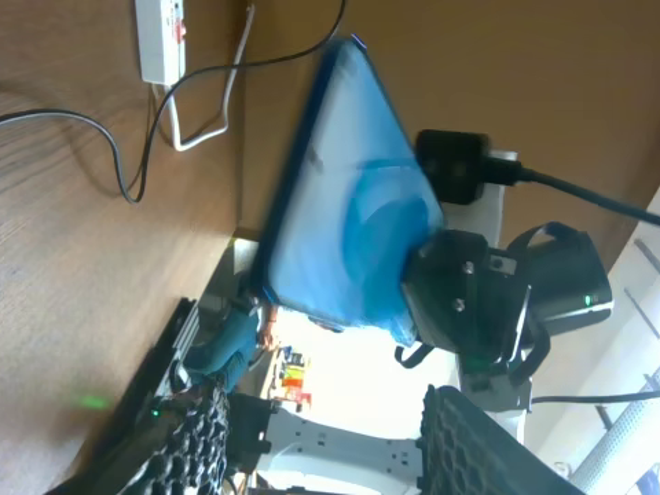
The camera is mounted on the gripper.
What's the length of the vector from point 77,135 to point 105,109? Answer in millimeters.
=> About 44 mm
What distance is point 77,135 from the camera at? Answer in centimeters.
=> About 35.2 cm
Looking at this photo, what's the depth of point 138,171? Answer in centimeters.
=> About 46.6 cm
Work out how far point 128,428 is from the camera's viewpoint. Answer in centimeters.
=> About 54.8 cm
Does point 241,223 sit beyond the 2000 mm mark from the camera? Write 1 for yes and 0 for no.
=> 0
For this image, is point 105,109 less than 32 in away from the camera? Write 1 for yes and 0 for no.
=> 1
